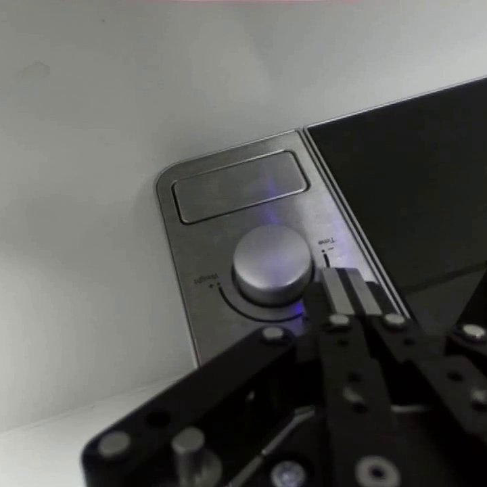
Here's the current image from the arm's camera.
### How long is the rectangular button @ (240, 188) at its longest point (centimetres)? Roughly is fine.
6 cm

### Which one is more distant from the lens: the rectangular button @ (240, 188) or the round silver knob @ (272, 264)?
the rectangular button

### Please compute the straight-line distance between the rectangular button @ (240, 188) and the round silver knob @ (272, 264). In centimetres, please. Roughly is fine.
5 cm

